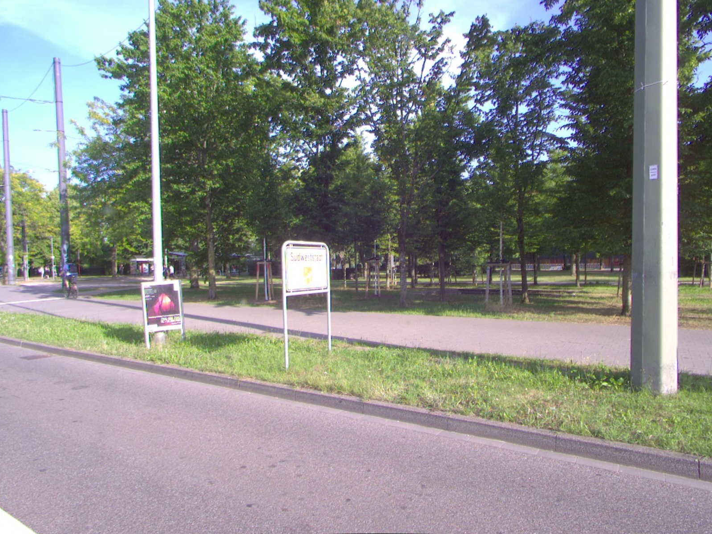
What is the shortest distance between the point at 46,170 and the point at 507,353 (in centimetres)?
3064

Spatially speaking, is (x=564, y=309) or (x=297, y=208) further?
(x=297, y=208)

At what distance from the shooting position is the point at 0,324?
40.4ft

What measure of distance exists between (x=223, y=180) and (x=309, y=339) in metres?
11.7

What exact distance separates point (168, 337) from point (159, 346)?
0.97 meters

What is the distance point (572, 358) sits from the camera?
6.12 m

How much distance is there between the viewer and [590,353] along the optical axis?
6.40m

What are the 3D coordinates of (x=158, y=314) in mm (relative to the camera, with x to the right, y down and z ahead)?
(-3702, 869, 8391)

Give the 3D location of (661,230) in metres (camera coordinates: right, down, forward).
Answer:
(3.19, -0.37, 4.40)

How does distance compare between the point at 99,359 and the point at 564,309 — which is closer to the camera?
the point at 99,359

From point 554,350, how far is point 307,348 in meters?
3.96

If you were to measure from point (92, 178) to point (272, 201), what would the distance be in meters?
11.0

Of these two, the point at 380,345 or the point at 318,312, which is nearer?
the point at 380,345

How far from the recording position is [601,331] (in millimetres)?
7938

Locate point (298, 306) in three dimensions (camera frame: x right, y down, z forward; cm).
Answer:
(-183, 124, 1425)

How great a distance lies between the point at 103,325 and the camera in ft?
36.2

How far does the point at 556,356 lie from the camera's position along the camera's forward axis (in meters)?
6.23

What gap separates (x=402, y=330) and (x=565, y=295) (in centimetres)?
1237

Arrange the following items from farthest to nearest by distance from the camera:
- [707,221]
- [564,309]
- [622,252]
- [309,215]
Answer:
1. [309,215]
2. [564,309]
3. [622,252]
4. [707,221]

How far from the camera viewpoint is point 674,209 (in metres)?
4.38

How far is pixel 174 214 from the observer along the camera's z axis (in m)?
17.6

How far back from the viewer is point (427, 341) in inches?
300

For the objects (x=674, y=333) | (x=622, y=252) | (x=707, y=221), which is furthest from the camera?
(x=622, y=252)
